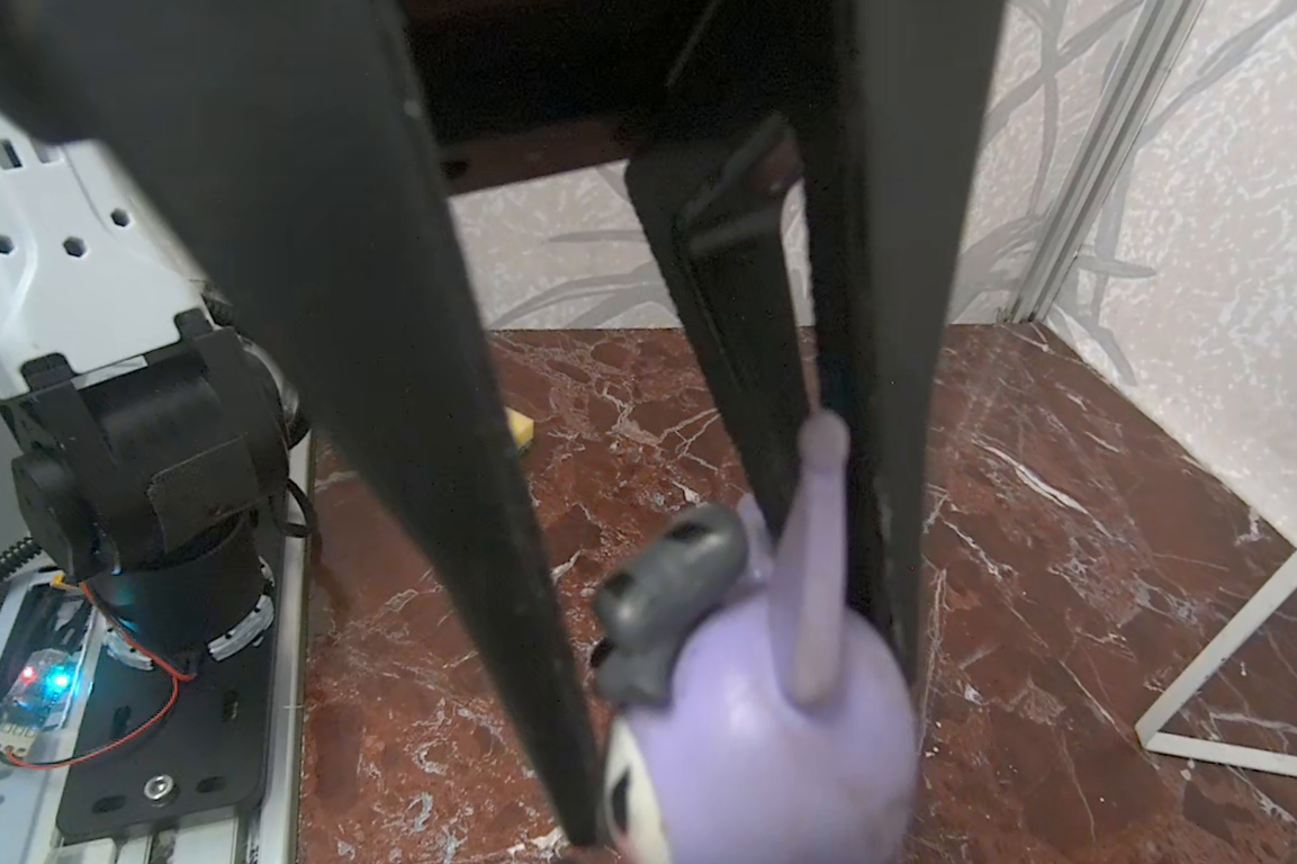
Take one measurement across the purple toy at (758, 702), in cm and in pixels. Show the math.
Actual span ≈ 2.7 cm
Opposite edges: (619, 707), (908, 697)
Span in the image = √((908 - 619)² + (707 - 697)²) = 289 px
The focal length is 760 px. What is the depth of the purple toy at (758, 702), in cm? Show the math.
Depth = focal length · actual span / span in the image = 760 · 2.7 / 289 = 7.1 cm
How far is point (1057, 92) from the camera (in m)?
0.724
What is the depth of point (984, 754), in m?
0.406
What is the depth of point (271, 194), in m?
0.049
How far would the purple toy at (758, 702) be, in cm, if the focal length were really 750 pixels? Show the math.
Depth = focal length · actual span / span in the image = 750 · 2.7 / 289 = 7.0 cm
